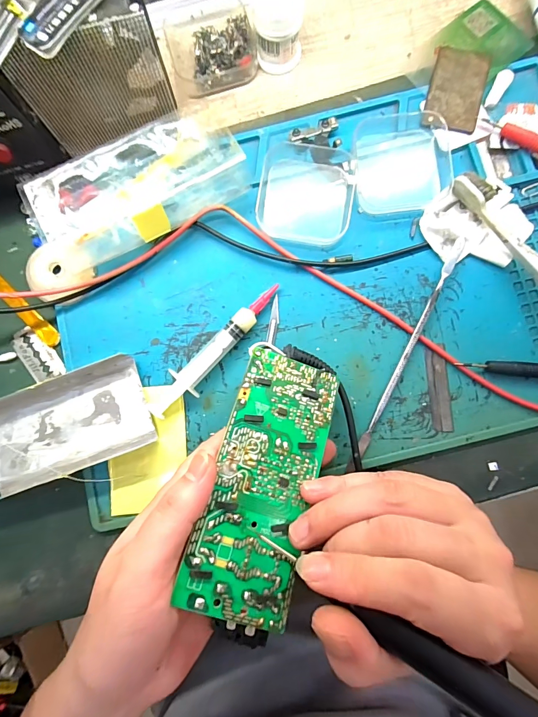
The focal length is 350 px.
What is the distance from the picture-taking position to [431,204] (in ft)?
0.787

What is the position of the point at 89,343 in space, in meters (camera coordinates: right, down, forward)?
(-0.126, -0.010, 0.242)

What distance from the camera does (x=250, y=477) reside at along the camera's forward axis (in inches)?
7.15

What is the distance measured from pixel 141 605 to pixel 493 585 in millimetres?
145

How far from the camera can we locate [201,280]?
244 millimetres

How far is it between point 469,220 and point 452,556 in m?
0.208

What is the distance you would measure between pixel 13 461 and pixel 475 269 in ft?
1.113

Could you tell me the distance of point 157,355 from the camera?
23.9 centimetres

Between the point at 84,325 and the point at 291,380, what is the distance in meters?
0.153

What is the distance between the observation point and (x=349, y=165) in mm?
242

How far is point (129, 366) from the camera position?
0.235 metres

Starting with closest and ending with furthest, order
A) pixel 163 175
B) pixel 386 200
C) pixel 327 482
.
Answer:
pixel 327 482, pixel 163 175, pixel 386 200

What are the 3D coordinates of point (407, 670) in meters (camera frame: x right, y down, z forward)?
(0.056, 0.127, 0.141)

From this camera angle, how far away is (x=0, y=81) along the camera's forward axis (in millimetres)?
179

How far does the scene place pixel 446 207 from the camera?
0.238 metres

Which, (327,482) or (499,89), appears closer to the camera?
(327,482)

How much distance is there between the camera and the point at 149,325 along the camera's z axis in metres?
0.243

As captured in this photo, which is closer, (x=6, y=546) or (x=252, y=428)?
(x=252, y=428)

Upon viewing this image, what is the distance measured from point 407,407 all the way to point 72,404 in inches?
8.88

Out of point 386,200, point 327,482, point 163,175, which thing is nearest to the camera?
point 327,482

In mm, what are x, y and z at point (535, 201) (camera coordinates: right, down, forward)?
(185, -109, 241)

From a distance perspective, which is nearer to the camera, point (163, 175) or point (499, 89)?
point (163, 175)

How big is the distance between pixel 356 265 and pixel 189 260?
11.7cm
